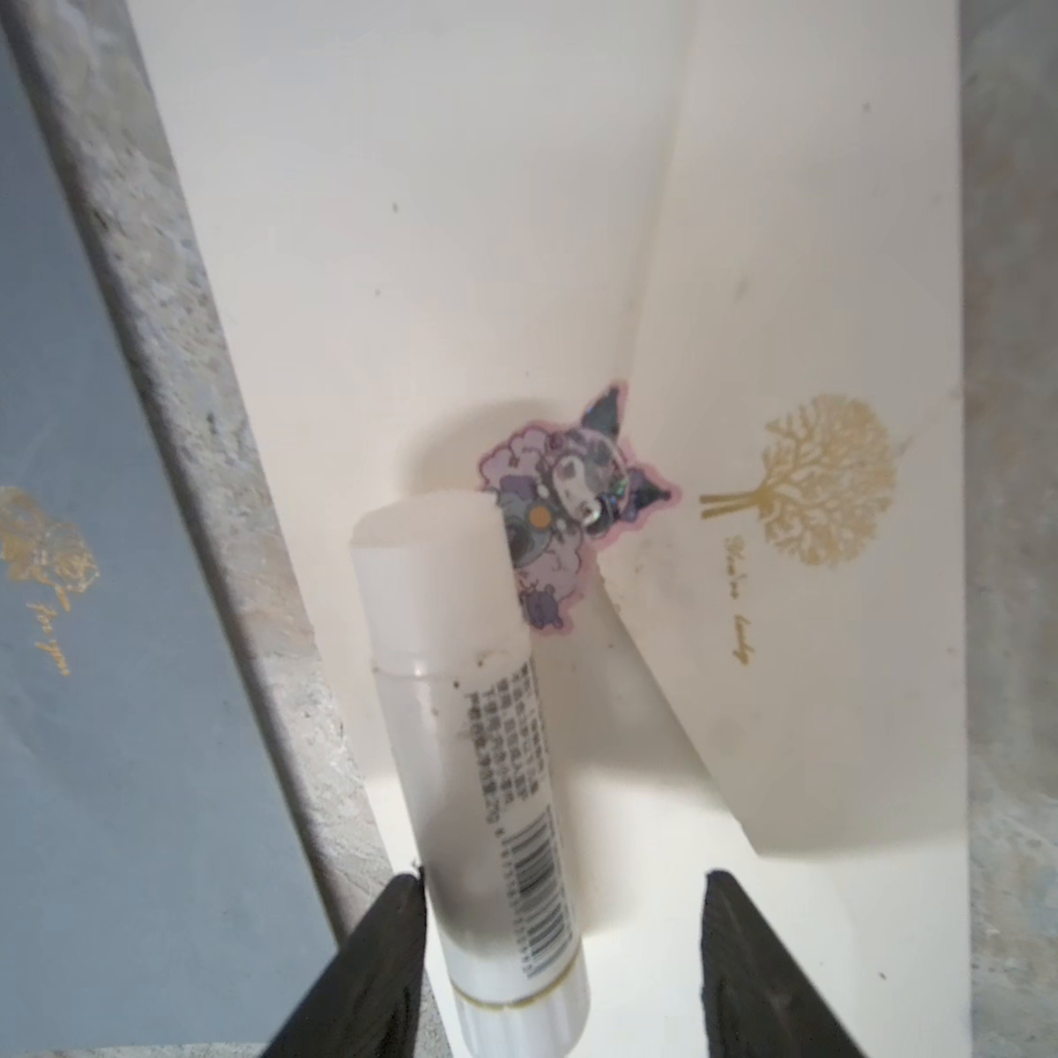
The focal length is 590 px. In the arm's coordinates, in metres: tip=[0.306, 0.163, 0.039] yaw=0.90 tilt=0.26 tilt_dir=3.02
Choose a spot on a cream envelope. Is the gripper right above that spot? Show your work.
Cream envelope: pixel (423, 156)
Where the gripper would land: (542, 910)
Offset right in the image ≈ -0.019 m
Offset up in the image ≈ 0.106 m
Image right, in the arm's axes = (cos(yaw), sin(yaw)) = (cos(0.90), sin(0.90)) = (0.622, 0.783)
Image up, in the arm's axes = (-sin(yaw), cos(yaw)) = (-0.783, 0.622)
Move = offset right × image right + offset up × image up = -0.019 × (0.622, 0.783) + 0.106 × (-0.783, 0.622) = (-0.095, 0.051) m
New position = tip + move = (0.306, 0.163) + (-0.095, 0.051) = (0.211, 0.214) m
Length of the move = √((-0.095)² + 0.051²) = 0.108 m
Lined up (within 0.02 m)? 0.108 ≥ 0.02, so no
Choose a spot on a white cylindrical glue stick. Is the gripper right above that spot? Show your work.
White cylindrical glue stick: pixel (488, 703)
Where the gripper would land: (542, 910)
Offset right in the image ≈ -0.008 m
Offset up in the image ≈ 0.034 m
Image right, in the arm's axes = (cos(yaw), sin(yaw)) = (cos(0.90), sin(0.90)) = (0.622, 0.783)
Image up, in the arm's axes = (-sin(yaw), cos(yaw)) = (-0.783, 0.622)
Move = offset right × image right + offset up × image up = -0.008 × (0.622, 0.783) + 0.034 × (-0.783, 0.622) = (-0.032, 0.015) m
New position = tip + move = (0.306, 0.163) + (-0.032, 0.015) = (0.274, 0.178) m
Length of the move = √((-0.032)² + 0.015²) = 0.035 m
Lined up (within 0.02 m)? 0.035 ≥ 0.02, so no
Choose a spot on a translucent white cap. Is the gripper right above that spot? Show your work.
Translucent white cap: pixel (535, 1026)
Where the gripper would land: (542, 910)
Offset right in the image ≈ 0.000 m
Offset up in the image ≈ -0.018 m
Image right, in the arm's axes = (cos(yaw), sin(yaw)) = (cos(0.90), sin(0.90)) = (0.622, 0.783)
Image up, in the arm's axes = (-sin(yaw), cos(yaw)) = (-0.783, 0.622)
Move = offset right × image right + offset up × image up = 0.000 × (0.622, 0.783) + (-0.018) × (-0.783, 0.622) = (0.014, -0.011) m
New position = tip + move = (0.306, 0.163) + (0.014, -0.011) = (0.320, 0.152) m
Length of the move = √(0.014² + (-0.011)²) = 0.018 m
Lined up (within 0.02 m)? 0.018 < 0.02, so yes
